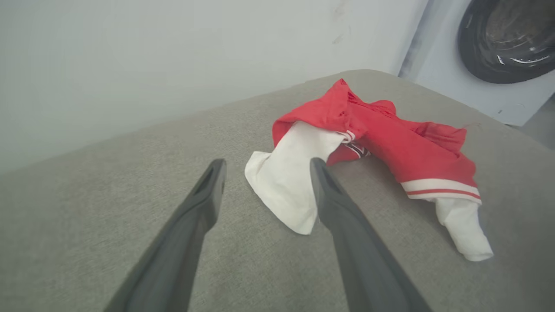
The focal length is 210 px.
Q1. I'm trying to tell which is farther from the camera, the spot at pixel (418, 76) or the spot at pixel (96, 111). Reply in plain English.
A1. The more distant is the spot at pixel (418, 76).

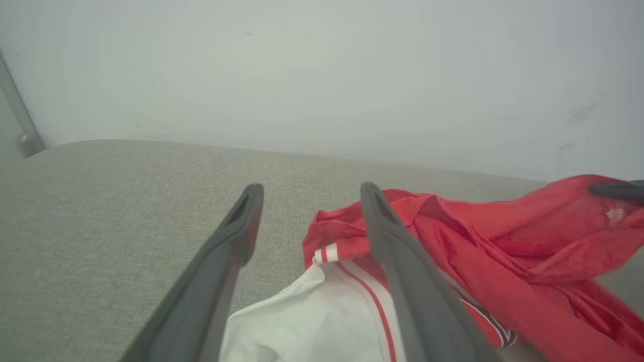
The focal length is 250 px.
Q2. I'm trying to tell which is farther from the camera, the spot at pixel (264, 17) or the spot at pixel (174, 223). Reply in plain English.
A2. The more distant is the spot at pixel (264, 17).

